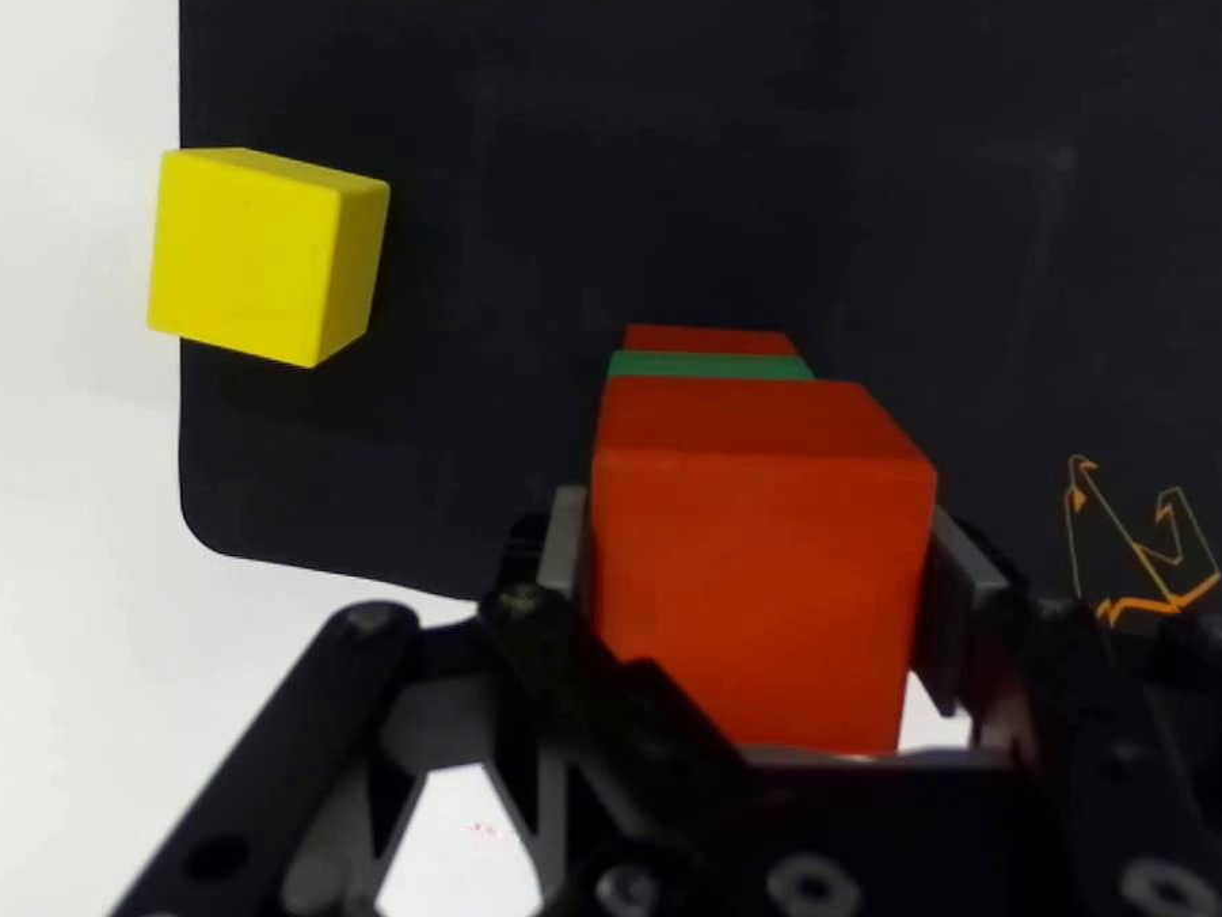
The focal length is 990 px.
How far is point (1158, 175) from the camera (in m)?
0.286
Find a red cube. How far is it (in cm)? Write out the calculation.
Location: (758, 592)
Edge pixels: (590, 514), (927, 565)
Apparent span = √((927 − 590)² + (565 − 514)²) = 341 px
Physical span ≈ 5.2 cm
Depth = focal length × physical span / apparent span = 990 × 5.2 / 341 = 15.1 cm
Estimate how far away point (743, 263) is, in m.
0.302
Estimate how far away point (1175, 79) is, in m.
0.278
